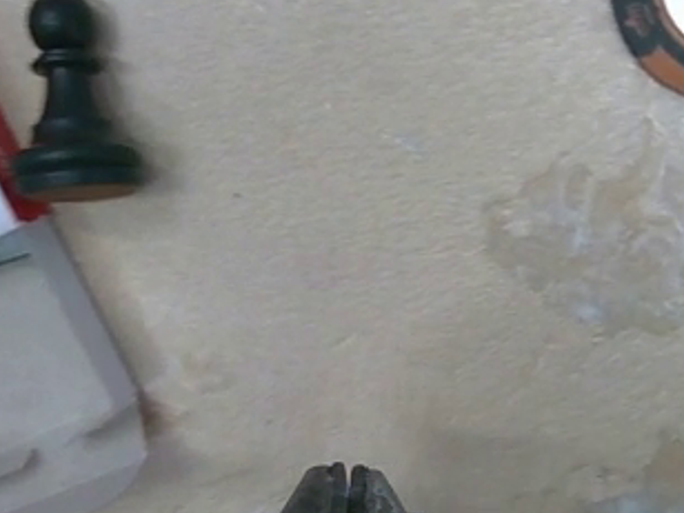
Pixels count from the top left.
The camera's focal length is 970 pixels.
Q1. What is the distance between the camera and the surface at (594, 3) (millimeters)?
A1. About 156 mm.

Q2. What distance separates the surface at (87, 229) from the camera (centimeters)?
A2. It's roughly 17.2 cm from the lens.

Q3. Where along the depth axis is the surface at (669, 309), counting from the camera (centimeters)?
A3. That's 16.3 cm.

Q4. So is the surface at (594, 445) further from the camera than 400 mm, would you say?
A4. No

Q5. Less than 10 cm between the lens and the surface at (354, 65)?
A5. No

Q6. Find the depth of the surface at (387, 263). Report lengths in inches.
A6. Around 6.6 in.

